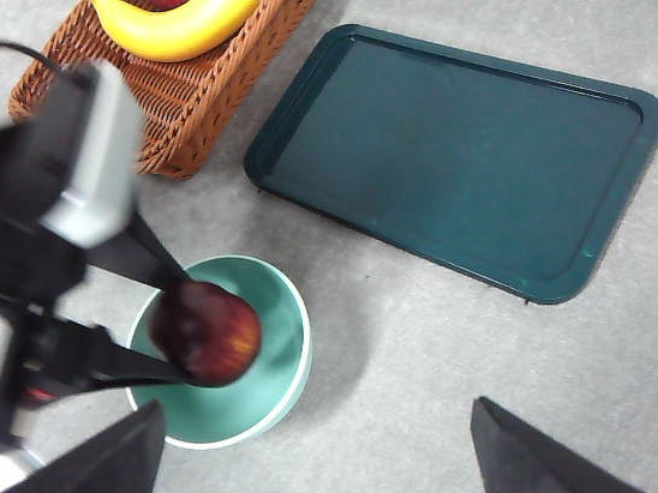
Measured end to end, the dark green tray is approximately 267mm.
